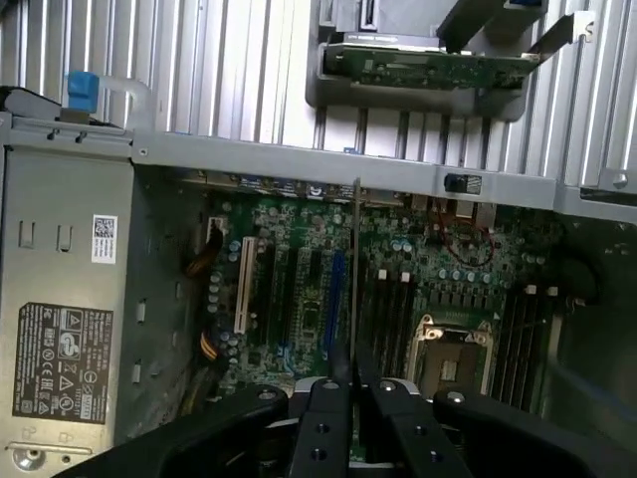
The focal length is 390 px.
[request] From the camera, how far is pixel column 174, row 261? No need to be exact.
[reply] About 29 centimeters.
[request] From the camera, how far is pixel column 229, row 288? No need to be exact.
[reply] About 36 centimeters.
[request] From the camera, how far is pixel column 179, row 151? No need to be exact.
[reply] About 20 centimeters.
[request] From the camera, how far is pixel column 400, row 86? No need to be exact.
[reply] About 34 centimeters.
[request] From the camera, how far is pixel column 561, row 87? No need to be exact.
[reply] About 37 centimeters.
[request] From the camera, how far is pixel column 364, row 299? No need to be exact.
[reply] About 36 centimeters.
